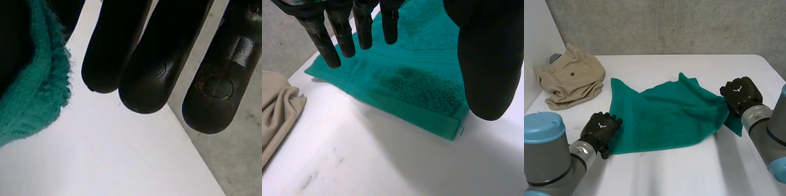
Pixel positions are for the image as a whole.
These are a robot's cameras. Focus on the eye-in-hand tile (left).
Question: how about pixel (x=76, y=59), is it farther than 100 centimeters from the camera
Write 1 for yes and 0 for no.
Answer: 0

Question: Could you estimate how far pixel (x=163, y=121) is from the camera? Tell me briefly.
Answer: That's 64.3 centimeters.

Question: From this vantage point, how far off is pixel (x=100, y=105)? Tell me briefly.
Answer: 47.6 centimeters from the camera.

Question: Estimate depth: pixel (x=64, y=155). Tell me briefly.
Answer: About 35.7 centimeters.

